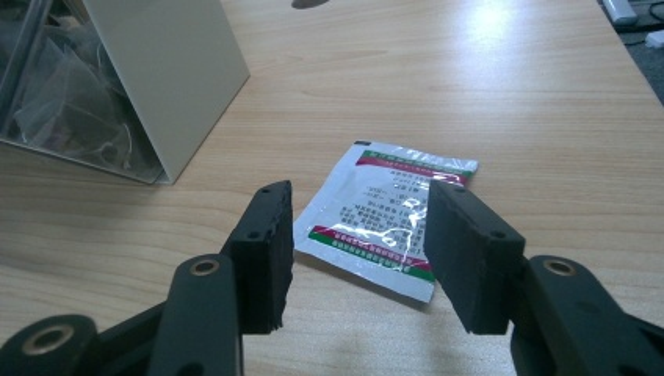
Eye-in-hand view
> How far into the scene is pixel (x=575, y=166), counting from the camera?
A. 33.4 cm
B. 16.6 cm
B
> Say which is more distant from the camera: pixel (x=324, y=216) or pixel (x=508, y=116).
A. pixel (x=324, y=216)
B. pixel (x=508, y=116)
B
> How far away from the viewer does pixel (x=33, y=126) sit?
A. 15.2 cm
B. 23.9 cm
A
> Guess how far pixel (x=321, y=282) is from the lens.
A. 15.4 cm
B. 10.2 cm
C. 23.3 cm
A
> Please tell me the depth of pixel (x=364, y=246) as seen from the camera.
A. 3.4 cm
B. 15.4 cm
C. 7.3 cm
B
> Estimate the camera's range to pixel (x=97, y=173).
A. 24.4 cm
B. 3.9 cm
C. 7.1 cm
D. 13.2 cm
A
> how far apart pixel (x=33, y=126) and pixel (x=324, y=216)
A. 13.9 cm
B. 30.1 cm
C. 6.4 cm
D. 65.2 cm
A
